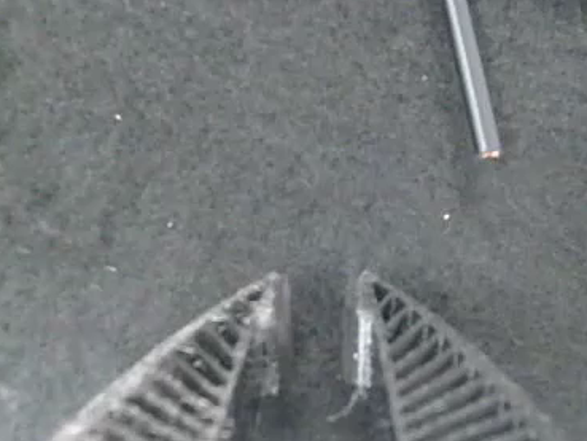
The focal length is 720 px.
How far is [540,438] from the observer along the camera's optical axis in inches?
3.66

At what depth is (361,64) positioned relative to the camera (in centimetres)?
13.5

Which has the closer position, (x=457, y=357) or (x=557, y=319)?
(x=457, y=357)

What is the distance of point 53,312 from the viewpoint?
126 mm

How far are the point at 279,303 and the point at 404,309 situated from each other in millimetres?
22

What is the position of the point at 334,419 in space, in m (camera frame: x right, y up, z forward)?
(0.008, -0.037, 0.136)

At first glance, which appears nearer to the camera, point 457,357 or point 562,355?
point 457,357

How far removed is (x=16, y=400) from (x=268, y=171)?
58 mm

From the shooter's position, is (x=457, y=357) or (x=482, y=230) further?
(x=482, y=230)

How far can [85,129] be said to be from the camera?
0.129 metres

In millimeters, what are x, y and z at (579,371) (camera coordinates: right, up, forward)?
(57, -30, 142)

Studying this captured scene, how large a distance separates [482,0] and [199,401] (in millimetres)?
92

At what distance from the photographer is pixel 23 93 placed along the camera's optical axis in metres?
0.128

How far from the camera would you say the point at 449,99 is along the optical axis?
138 millimetres

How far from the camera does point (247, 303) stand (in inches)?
4.85

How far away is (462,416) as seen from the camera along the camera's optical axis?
0.099 metres

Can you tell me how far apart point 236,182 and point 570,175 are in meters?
0.066

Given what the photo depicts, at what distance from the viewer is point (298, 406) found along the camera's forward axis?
0.136 m

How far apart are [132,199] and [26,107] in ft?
0.078

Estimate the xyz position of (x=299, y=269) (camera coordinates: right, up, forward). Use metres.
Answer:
(0.001, -0.009, 0.134)

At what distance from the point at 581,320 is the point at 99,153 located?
9.7 centimetres
